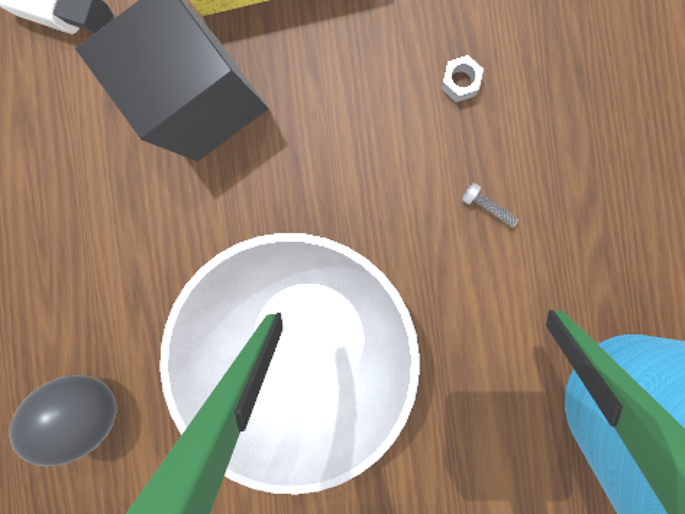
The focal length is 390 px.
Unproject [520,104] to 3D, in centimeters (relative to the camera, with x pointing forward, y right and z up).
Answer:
(16.7, 8.3, 7.1)

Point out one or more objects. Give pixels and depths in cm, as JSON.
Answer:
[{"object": "bolt", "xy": [488, 204], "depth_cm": 16.5}, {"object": "ball", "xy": [62, 420], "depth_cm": 16.9}, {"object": "block", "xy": [171, 76], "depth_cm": 14.4}, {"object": "nut", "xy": [467, 68], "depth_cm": 16.5}, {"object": "bowl", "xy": [316, 367], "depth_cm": 18.2}]

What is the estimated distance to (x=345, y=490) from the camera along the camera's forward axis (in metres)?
0.188

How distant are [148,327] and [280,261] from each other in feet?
0.251

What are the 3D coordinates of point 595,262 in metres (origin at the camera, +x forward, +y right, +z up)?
(0.167, 0.117, -0.002)

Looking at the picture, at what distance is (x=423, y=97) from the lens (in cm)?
17.3

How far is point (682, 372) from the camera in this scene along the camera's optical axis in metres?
0.110

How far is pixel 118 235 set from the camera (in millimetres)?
196

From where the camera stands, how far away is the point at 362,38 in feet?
0.574

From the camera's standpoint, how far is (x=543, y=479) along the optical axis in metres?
0.175

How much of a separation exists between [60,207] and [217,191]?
7.6cm

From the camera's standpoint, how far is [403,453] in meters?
0.183

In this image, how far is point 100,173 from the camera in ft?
0.641
